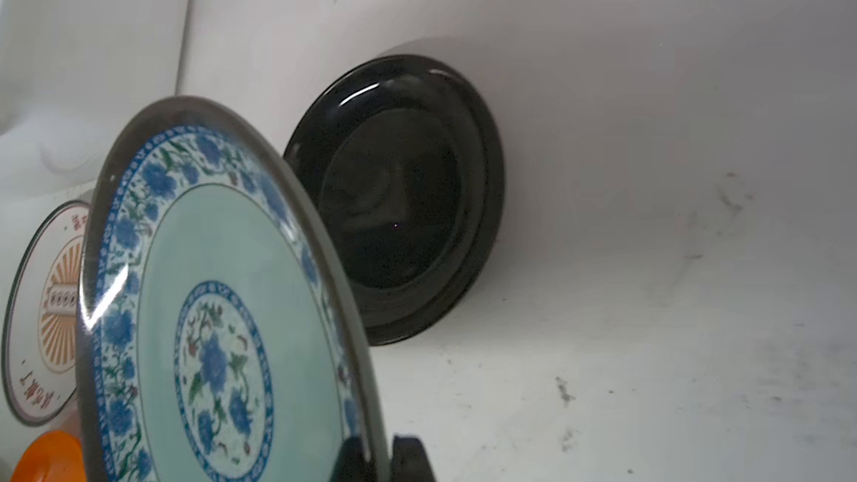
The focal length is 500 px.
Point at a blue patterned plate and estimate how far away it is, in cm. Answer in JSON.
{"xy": [226, 384], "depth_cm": 13.9}
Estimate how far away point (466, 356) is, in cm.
23.8
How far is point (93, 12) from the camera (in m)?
0.363
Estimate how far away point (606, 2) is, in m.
0.241
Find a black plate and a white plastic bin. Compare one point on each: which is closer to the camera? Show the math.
Black plate: at (393, 156), depth ≈ 28.5 cm
White plastic bin: at (24, 39), depth ≈ 31.5 cm
Comparison: 28.5 < 31.5
Closer to the camera: black plate
